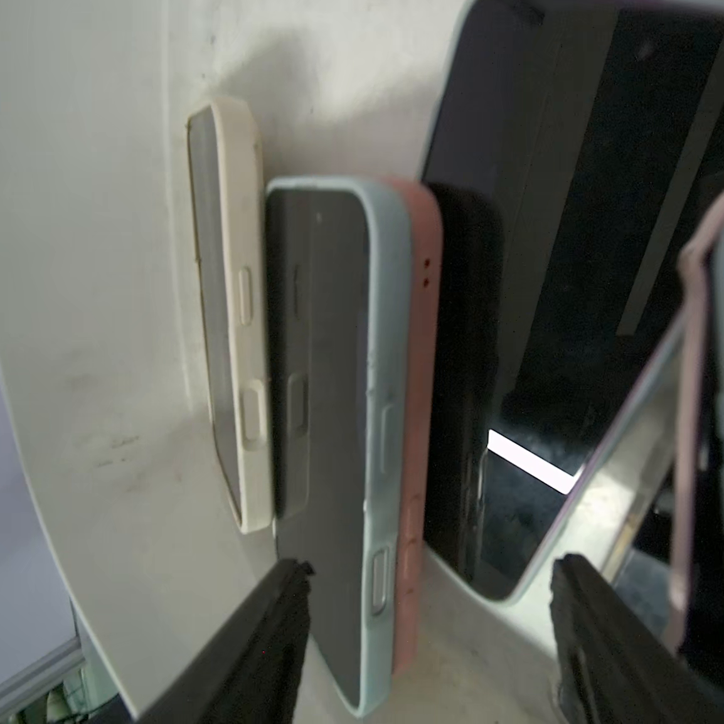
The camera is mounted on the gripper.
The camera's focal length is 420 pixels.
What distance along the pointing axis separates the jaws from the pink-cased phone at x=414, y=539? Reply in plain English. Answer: The axial distance from the jaws to the pink-cased phone at x=414, y=539 is 0.7 inches.
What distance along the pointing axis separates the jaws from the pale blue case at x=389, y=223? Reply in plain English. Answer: The axial distance from the jaws to the pale blue case at x=389, y=223 is 1.1 inches.
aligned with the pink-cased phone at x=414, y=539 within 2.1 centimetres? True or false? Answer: true
